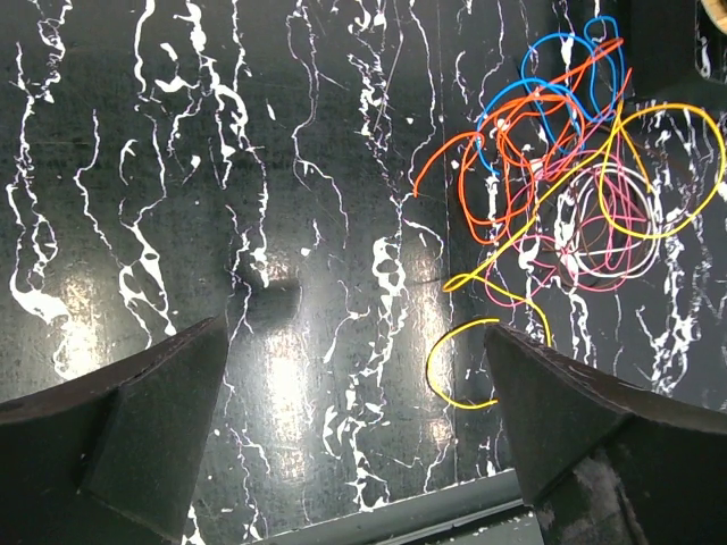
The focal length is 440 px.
closer one? the point at (606,514) / the point at (109,313)
A: the point at (109,313)
B: the point at (606,514)
B
Depth ordering question: the point at (645,202) in front of the point at (410,223) relative to the camera?
A: No
B: Yes
A
Who is nearer to the camera, the point at (286,33) or the point at (612,210)?
A: the point at (612,210)
B: the point at (286,33)
B
What's the range from the camera to the point at (98,97)?
A: 25.9 cm
B: 11.8 cm
A
Please give distance of the point at (606,514) from the point at (612,210).
A: 87.5 cm
B: 131.9 cm
C: 38.5 cm
D: 58.1 cm
C
I'm wondering how far the point at (286,33) is from the point at (410,223).
A: 15.5 cm
B: 26.4 cm
A
